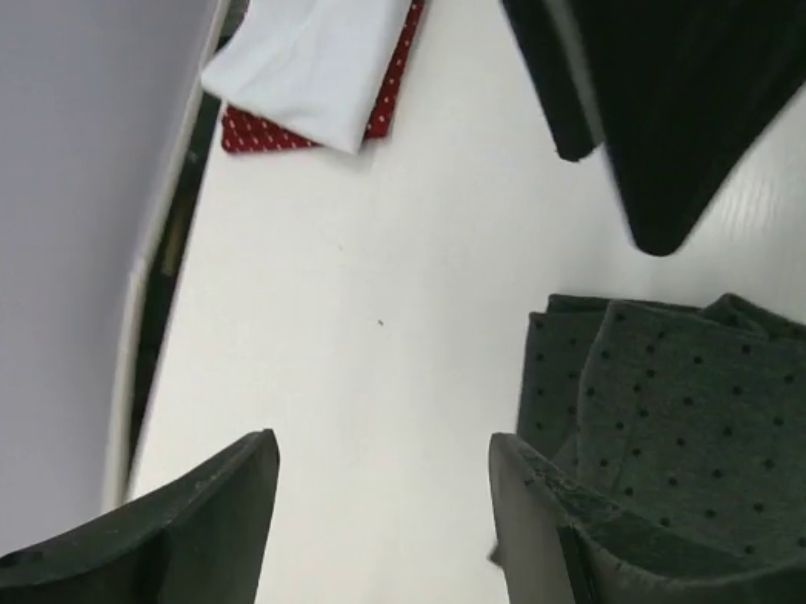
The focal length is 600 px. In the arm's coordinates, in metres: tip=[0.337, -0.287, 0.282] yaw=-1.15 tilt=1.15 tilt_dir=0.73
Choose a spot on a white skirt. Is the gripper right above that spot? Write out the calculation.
White skirt: at (308, 60)
Spot straight below the gripper: (630, 459)
Gap right in the image ~ -0.224 m
Gap up in the image ~ 0.329 m
Image right, in the arm's axes = (cos(yaw), sin(yaw)) = (cos(-1.15), sin(-1.15)) = (0.408, -0.913)
Image up, in the arm's axes = (-sin(yaw), cos(yaw)) = (0.913, 0.408)
Move = gap right * image right + gap up * image up = -0.224 * (0.408, -0.913) + 0.329 * (0.913, 0.408) = (0.209, 0.339) m
Target = tip + move = (0.337, -0.287) + (0.209, 0.339) = (0.546, 0.052) m
Length of the move = sqrt(0.209**2 + 0.339**2) = 0.398 m
Lined up (within 0.02 m)? 0.398 >= 0.02, so no
